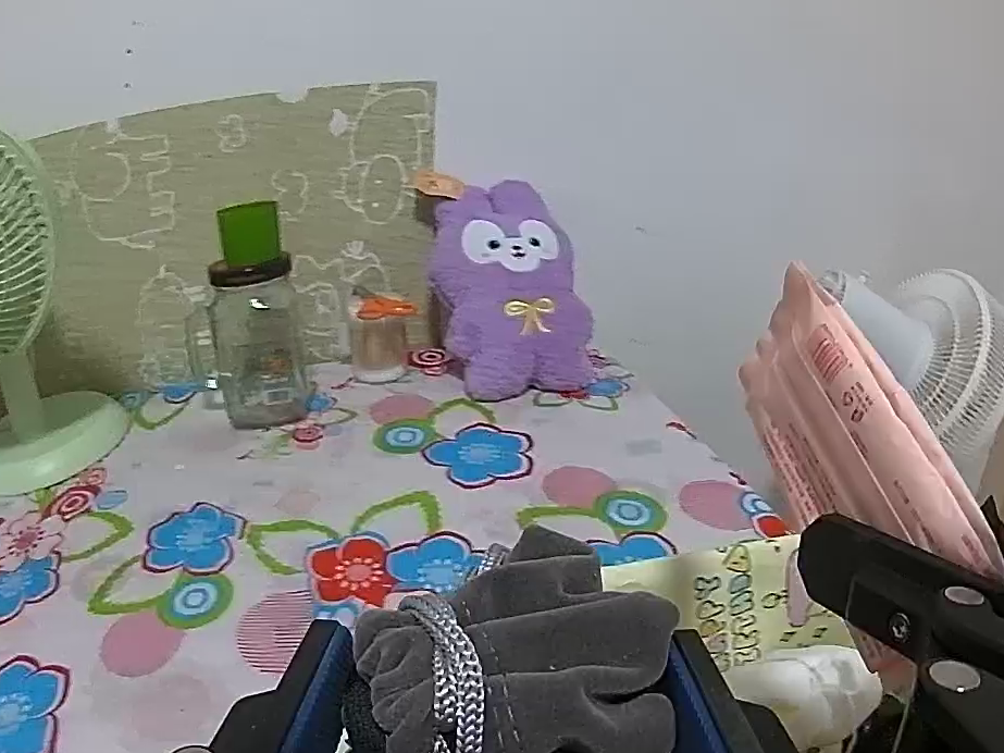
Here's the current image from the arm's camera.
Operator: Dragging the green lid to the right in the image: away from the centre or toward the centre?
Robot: toward the centre
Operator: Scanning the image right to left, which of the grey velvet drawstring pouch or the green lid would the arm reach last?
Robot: the green lid
